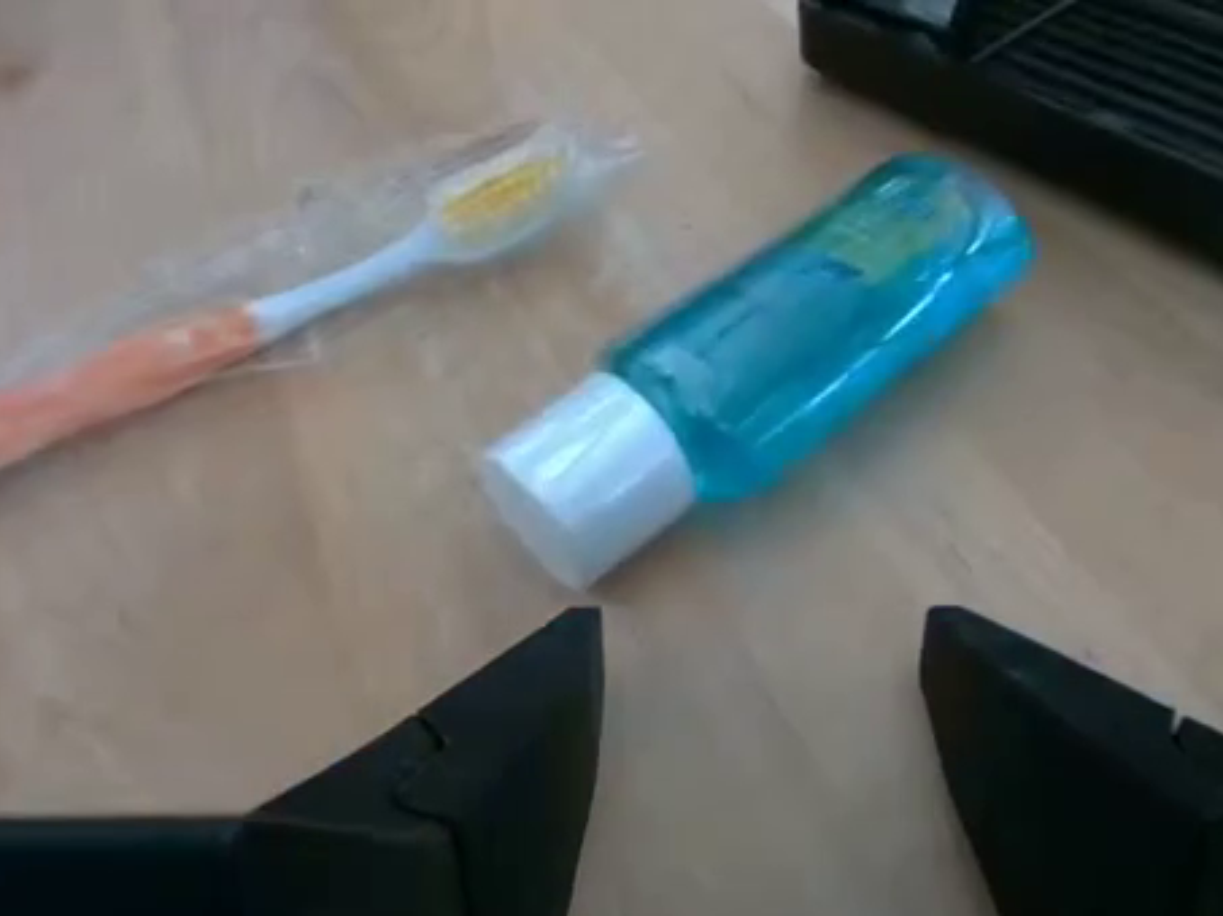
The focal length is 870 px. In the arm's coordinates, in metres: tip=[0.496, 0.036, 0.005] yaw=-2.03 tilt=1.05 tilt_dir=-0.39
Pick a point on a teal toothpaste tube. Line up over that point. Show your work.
Teal toothpaste tube: pixel (759, 358)
Spot straight below the gripper: (764, 657)
Offset right in the image ≈ 0.001 m
Offset up in the image ≈ 0.033 m
Image right, in the arm's axes = (cos(yaw), sin(yaw)) = (cos(-2.03), sin(-2.03)) = (-0.443, -0.896)
Image up, in the arm's axes = (-sin(yaw), cos(yaw)) = (0.896, -0.443)
Move = offset right · image right + offset up · image up = 0.001 · (-0.443, -0.896) + 0.033 · (0.896, -0.443) = (0.029, -0.016) m
Target = tip + move = (0.496, 0.036) + (0.029, -0.016) = (0.525, 0.020) m
Distance to move = √(0.029² + (-0.016)²) = 0.033 m
Lined up before the move (within 0.02 m)? 0.033 ≥ 0.02, so no
